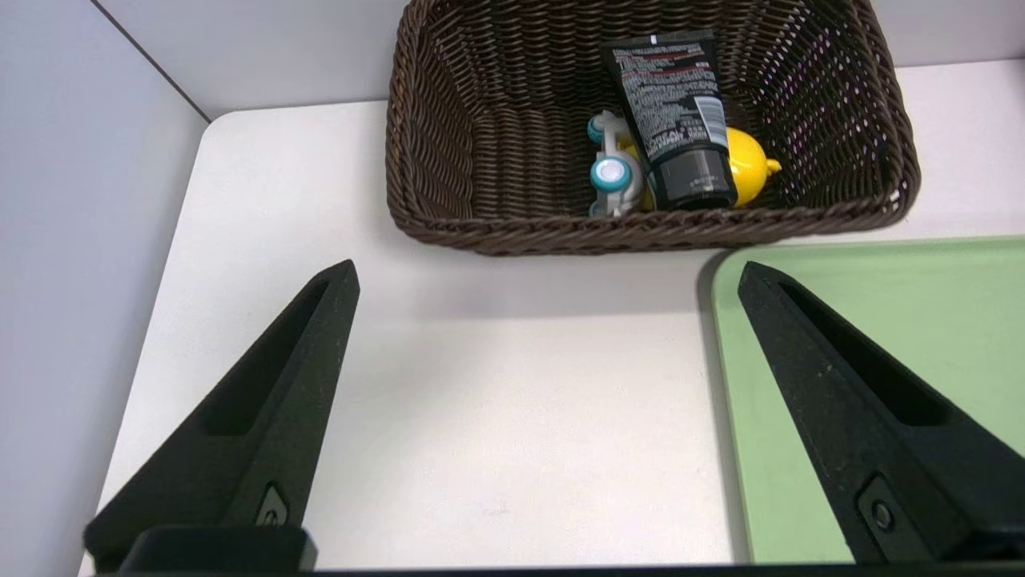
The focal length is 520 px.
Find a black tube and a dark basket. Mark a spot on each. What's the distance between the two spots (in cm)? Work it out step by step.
Black tube: at (676, 120), depth ≈ 30.6 cm
Dark basket: at (560, 234), depth ≈ 28.4 cm
Offset across the image ≈ 10.0 cm
Depth offset = 30.6 − 28.4 = 2.2 cm
Distance = √(offset across the image² + depth offset²) = √(10.0² + 2.2²) = 10.2 cm
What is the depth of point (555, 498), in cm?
32.6
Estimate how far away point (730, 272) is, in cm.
36.1
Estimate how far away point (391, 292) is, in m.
0.395
